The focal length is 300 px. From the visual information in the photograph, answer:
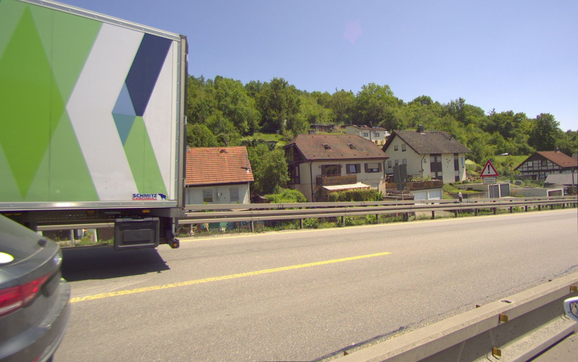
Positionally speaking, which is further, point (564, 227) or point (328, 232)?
point (564, 227)

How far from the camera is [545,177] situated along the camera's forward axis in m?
65.4

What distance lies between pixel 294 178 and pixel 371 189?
10160 mm

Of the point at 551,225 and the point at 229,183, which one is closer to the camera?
the point at 229,183

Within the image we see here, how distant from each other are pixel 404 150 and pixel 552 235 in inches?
1959

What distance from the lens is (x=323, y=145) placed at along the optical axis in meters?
40.0

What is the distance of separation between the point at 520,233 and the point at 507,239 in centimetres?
153

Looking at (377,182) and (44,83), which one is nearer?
(44,83)

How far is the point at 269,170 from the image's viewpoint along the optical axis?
3637cm

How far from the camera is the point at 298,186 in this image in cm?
3966

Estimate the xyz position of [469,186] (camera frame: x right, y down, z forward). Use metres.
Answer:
(32.33, 0.55, 53.75)

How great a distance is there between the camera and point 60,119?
14.0 ft

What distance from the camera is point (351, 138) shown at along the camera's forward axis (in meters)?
43.8

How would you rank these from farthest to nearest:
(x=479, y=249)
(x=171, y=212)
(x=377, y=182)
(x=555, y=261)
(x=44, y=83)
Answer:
(x=377, y=182) > (x=479, y=249) > (x=555, y=261) > (x=44, y=83) > (x=171, y=212)

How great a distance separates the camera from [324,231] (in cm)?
979

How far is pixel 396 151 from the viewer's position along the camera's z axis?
58394mm

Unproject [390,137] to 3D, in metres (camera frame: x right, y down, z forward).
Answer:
(19.97, -8.84, 59.35)

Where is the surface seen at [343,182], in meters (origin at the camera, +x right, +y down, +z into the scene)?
(6.60, -0.06, 37.62)

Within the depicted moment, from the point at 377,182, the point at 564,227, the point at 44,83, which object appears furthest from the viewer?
the point at 377,182

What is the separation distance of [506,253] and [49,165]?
8837 mm

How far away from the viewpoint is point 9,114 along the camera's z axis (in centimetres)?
397

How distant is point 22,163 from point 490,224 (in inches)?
550

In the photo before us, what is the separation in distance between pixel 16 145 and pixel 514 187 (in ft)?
205
